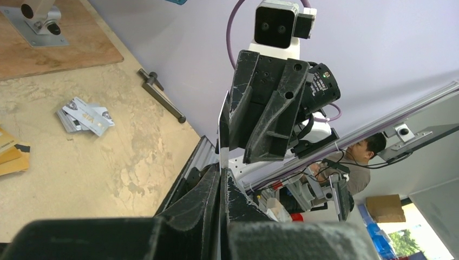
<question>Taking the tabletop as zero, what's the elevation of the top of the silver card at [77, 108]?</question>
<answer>Approx. 26 mm.</answer>
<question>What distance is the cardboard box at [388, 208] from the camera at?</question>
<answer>Approx. 2699 mm.</answer>
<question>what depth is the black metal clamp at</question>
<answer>Approx. 805 mm.</answer>
